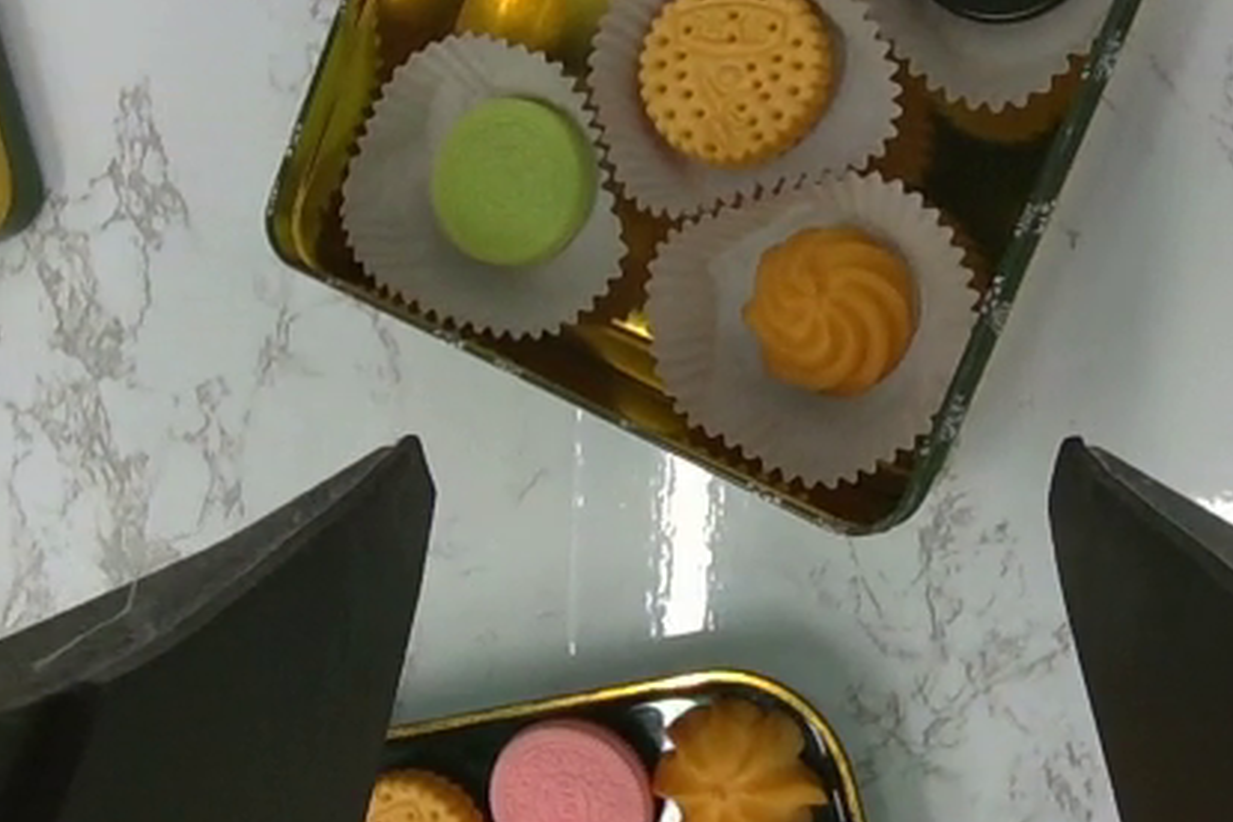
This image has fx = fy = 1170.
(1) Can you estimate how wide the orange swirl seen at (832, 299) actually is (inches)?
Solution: ~1.6 inches
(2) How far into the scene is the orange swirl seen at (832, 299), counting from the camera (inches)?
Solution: ~10.9 inches
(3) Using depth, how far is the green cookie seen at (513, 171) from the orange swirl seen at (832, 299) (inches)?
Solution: ~3.6 inches
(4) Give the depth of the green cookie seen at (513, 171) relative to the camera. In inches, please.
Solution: ~12.0 inches
